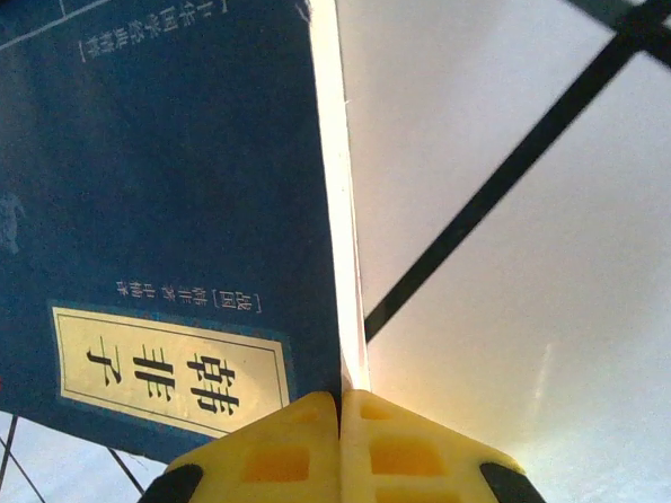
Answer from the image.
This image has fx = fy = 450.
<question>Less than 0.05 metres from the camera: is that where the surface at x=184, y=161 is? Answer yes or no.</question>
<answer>No.</answer>
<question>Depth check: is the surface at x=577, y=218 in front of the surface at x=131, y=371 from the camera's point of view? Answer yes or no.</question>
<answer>Yes.</answer>
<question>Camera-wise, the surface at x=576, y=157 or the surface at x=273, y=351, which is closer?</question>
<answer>The surface at x=576, y=157.</answer>
